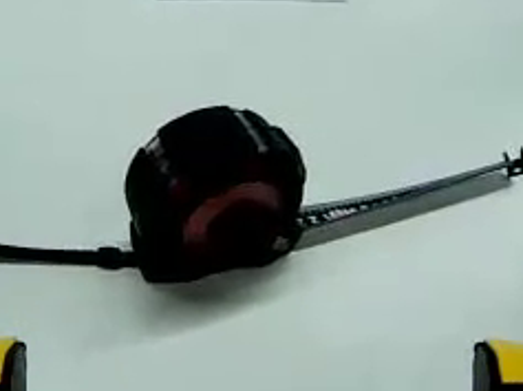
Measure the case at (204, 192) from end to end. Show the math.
Real size ≈ 8.5 cm
Edges: (128, 208), (306, 172)
Size in pixels = √((306 - 128)² + (208 - 172)²) = 182 px
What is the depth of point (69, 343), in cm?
18.5
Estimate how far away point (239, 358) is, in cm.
20.3
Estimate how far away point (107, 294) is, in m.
0.212
